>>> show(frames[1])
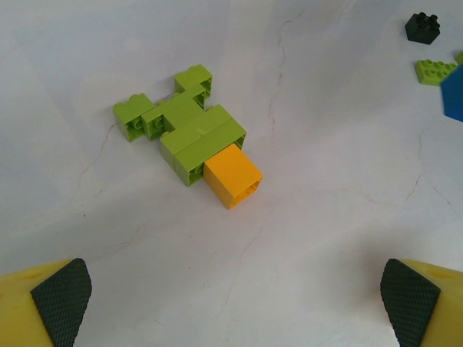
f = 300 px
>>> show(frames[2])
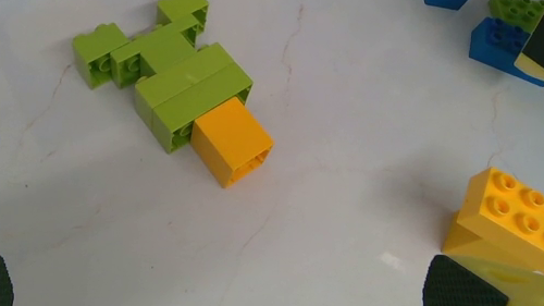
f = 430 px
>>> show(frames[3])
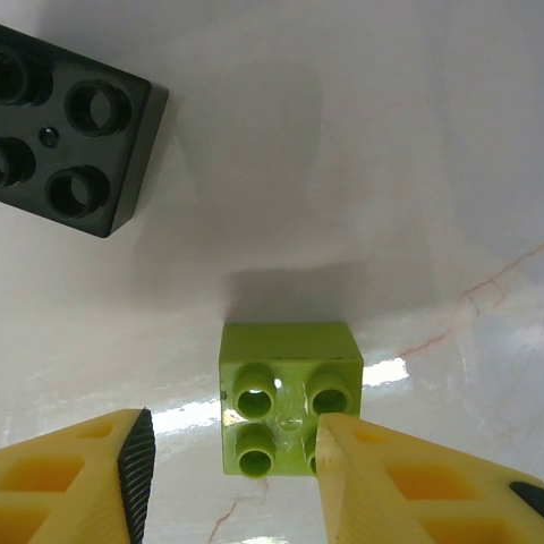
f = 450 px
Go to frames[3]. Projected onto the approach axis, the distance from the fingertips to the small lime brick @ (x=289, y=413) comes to 6 mm.
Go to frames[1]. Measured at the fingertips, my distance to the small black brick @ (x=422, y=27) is 436 mm.
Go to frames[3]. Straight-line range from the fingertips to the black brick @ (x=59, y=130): 69 mm.
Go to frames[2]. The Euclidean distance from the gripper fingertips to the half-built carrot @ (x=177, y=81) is 179 mm.
